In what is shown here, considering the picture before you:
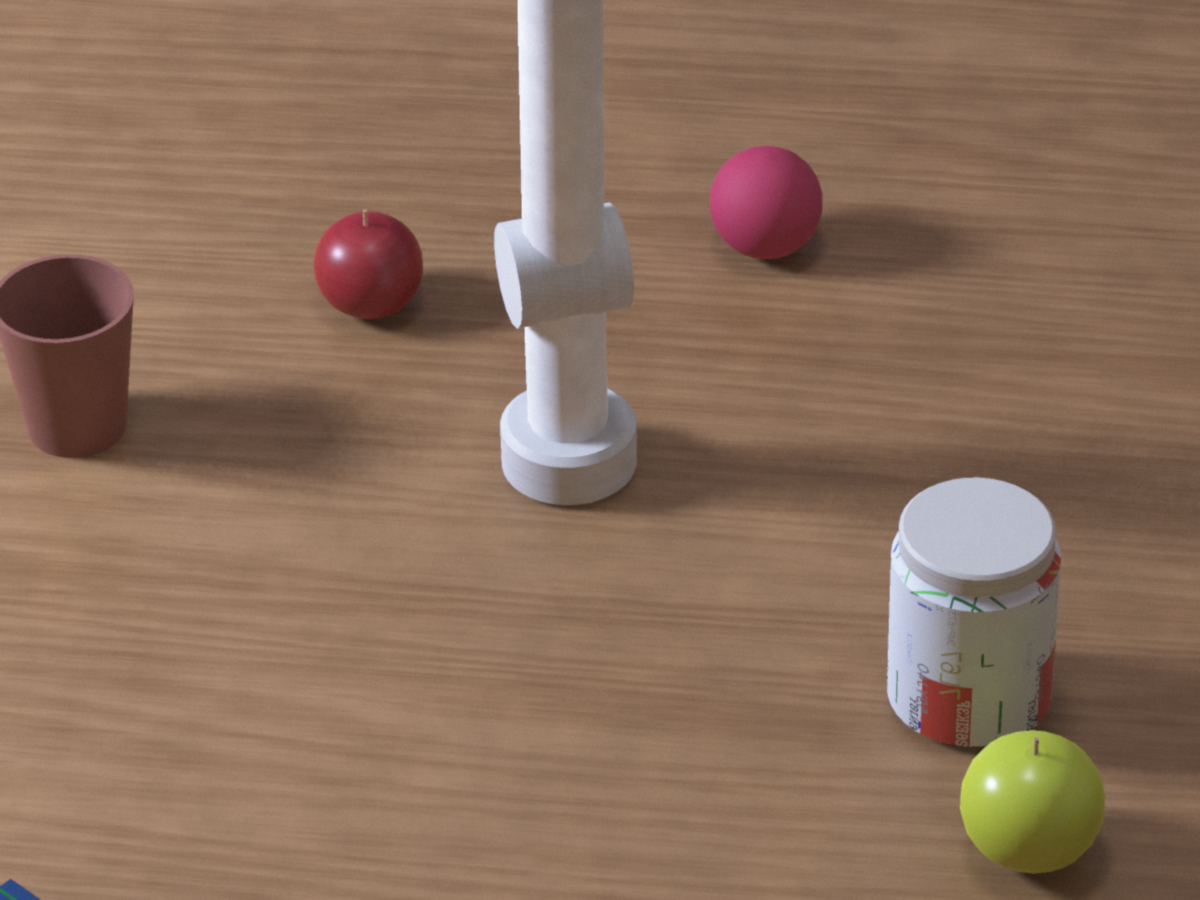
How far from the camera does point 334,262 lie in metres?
2.606

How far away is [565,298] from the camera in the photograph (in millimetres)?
2421

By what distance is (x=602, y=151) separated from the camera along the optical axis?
2383 mm

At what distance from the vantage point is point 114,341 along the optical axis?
2.500 meters

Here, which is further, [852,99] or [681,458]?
[852,99]

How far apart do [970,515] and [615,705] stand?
219mm

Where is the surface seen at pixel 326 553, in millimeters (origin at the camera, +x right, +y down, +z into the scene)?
(-150, 57, 2482)

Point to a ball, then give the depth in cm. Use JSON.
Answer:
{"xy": [766, 202], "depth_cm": 263.1}

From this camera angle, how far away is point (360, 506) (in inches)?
98.89

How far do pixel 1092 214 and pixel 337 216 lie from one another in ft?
1.480

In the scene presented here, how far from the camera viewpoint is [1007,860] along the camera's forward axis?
7.411 ft

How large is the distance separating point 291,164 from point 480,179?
0.117m

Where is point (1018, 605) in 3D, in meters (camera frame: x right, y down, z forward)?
(0.211, 0.079, 2.290)

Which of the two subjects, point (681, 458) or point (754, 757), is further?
point (681, 458)

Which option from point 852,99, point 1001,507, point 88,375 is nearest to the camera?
point 1001,507

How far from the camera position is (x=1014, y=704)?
2335 mm

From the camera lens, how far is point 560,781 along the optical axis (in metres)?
2.342

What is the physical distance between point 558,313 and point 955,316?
1.003 ft
